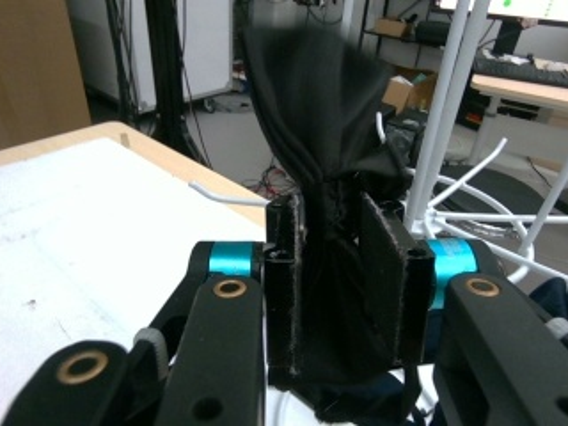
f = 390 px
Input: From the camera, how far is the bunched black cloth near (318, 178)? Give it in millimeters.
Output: approximately 103 mm
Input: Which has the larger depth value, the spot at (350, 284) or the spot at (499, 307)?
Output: the spot at (350, 284)
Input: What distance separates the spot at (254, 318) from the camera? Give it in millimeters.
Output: approximately 62 mm
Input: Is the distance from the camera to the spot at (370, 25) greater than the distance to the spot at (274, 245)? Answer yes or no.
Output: yes
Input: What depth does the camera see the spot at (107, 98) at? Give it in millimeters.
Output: approximately 2232 mm
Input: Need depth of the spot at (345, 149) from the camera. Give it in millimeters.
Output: approximately 105 mm
